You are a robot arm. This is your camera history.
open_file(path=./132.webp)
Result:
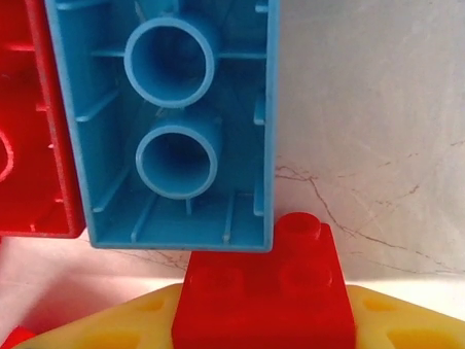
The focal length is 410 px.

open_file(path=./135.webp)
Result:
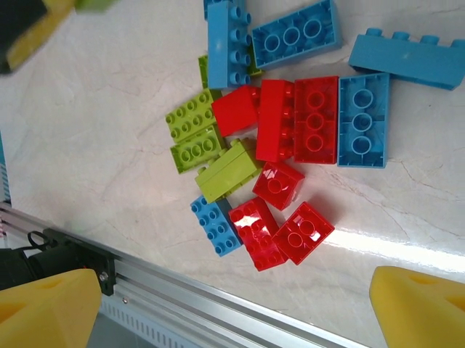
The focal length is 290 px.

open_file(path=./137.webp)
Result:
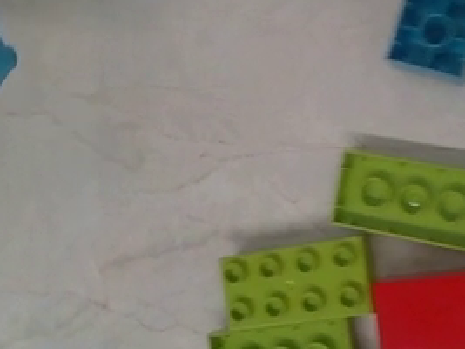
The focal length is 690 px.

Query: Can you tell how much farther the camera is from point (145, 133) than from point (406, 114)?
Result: Subtracting the depth of point (406, 114) from that of point (145, 133) gives 51 millimeters.
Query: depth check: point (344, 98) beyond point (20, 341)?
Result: No
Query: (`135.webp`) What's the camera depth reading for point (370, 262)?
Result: The distance between the lens and point (370, 262) is 230 millimeters.
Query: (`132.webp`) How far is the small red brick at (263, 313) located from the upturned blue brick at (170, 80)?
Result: The vector from the small red brick at (263, 313) to the upturned blue brick at (170, 80) has a length of 43 millimeters.
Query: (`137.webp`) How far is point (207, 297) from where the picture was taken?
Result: Point (207, 297) is at a depth of 318 millimeters.
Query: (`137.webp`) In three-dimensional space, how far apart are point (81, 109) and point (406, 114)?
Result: The straight-line distance between point (81, 109) and point (406, 114) is 164 millimeters.
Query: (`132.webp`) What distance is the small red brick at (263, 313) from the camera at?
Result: From where the picture was taken, the small red brick at (263, 313) is about 71 millimeters away.
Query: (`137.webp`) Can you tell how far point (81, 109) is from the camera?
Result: The estimated depth of point (81, 109) from the camera is 352 millimeters.
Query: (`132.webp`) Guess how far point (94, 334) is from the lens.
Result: Seen from the camera, point (94, 334) lies at a depth of 73 millimeters.
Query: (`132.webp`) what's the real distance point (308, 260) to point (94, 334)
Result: A straight line from point (308, 260) to point (94, 334) would be 41 millimeters long.
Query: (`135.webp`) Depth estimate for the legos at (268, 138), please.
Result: The legos at (268, 138) has a depth from the camera of 227 millimeters.
